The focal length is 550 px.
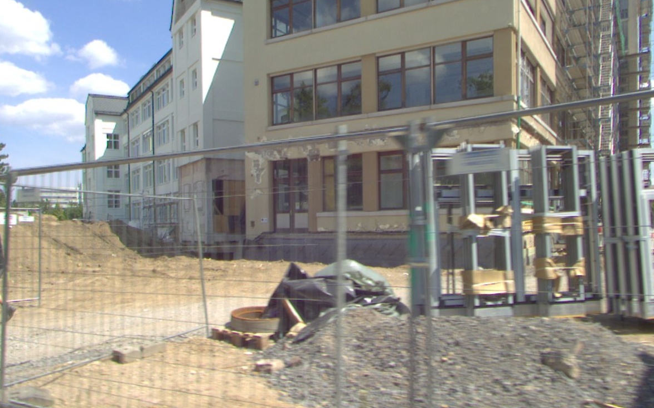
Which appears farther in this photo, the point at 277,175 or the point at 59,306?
the point at 277,175

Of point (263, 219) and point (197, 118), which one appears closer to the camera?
point (263, 219)

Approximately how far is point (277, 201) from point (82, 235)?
1020 cm

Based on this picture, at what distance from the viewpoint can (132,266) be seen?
19.2 metres

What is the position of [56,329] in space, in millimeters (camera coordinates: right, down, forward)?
(-4282, 1908, 8390)

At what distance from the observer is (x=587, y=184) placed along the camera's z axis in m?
8.29

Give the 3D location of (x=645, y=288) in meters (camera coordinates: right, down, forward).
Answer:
(4.37, 1.12, 7.66)

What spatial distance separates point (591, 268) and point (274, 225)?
20.6 m

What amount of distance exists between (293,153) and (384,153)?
4711 millimetres

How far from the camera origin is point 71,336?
801 cm

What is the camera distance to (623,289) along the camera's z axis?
26.7ft

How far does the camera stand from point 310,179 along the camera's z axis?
26.4 metres

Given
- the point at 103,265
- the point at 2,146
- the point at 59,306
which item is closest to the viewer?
the point at 59,306

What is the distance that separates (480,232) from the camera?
732cm

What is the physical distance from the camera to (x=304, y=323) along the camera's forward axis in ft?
21.4

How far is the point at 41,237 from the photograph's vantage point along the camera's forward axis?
2409 centimetres

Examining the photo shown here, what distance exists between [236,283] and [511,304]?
872 centimetres

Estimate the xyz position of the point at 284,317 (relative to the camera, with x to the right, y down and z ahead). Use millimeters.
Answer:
(-538, 1362, 6744)

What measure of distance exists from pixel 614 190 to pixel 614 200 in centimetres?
14

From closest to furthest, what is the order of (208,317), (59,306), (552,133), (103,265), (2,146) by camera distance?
1. (208,317)
2. (59,306)
3. (103,265)
4. (552,133)
5. (2,146)

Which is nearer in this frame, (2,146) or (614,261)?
(614,261)

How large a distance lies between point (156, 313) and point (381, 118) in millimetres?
16540

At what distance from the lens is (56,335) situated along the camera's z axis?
26.3 feet
